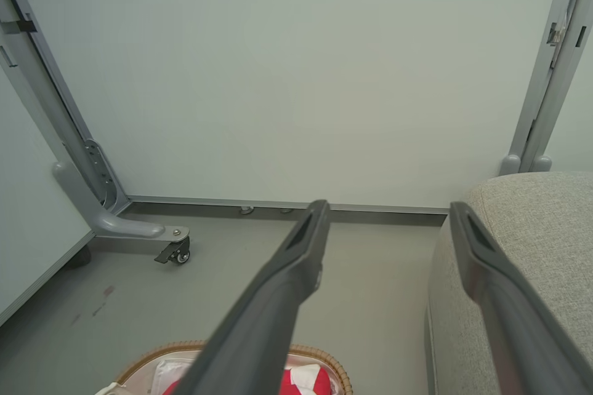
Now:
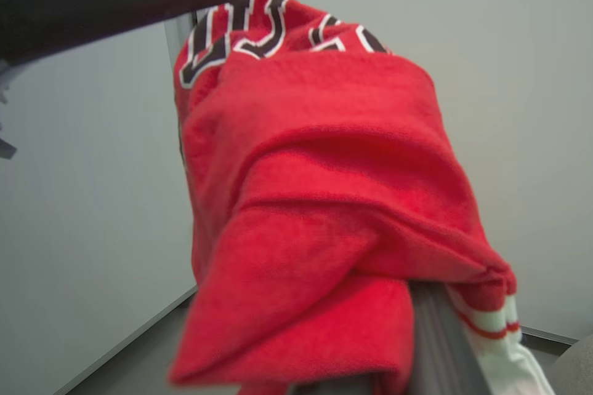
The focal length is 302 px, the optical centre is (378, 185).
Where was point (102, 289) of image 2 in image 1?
out of view
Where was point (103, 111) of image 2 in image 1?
out of view
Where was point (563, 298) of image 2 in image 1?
[460, 174]
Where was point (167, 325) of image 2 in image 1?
[64, 289]
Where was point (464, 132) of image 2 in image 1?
[341, 15]
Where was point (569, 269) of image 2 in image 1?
[461, 146]
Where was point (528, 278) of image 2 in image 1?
[427, 162]
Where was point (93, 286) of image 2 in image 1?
out of view
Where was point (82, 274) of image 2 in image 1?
out of view
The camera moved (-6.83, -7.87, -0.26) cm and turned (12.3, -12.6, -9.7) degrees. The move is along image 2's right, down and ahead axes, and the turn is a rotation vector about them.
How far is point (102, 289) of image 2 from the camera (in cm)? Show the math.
In image 1: out of view, so can't triangulate
Depth by eye ≈ 52.4 cm
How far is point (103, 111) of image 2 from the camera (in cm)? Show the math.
In image 1: out of view, so can't triangulate
Depth by eye ≈ 47.6 cm
